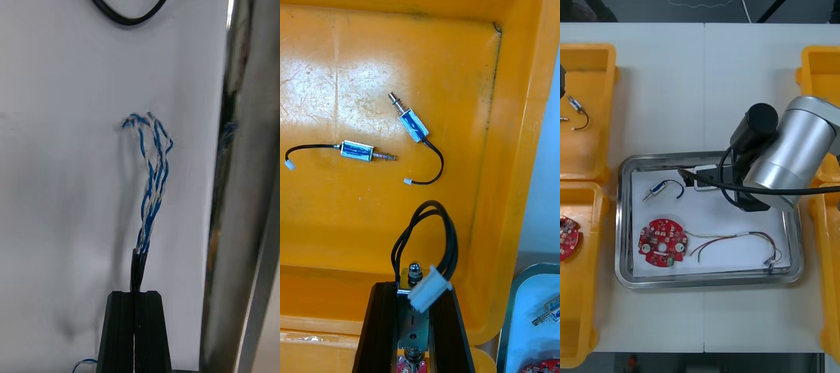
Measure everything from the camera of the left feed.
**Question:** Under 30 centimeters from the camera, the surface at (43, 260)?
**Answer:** Yes

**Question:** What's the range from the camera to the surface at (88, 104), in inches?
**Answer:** 4.0 inches

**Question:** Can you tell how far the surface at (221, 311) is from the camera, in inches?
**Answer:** 5.1 inches

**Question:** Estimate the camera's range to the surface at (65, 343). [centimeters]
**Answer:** 13.5 centimeters

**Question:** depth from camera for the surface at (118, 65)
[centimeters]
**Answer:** 9.8 centimeters

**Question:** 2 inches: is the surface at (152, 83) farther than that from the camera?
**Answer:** Yes

